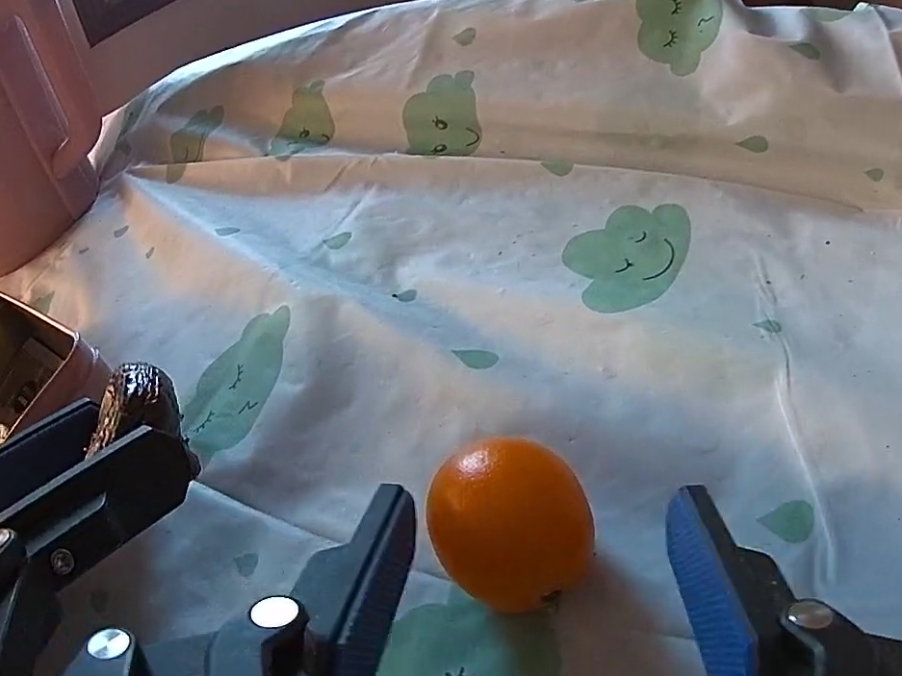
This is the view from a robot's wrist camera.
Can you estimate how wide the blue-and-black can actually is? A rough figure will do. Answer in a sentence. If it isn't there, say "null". null
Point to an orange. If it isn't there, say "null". (509,524)
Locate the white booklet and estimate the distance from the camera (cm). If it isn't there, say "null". null
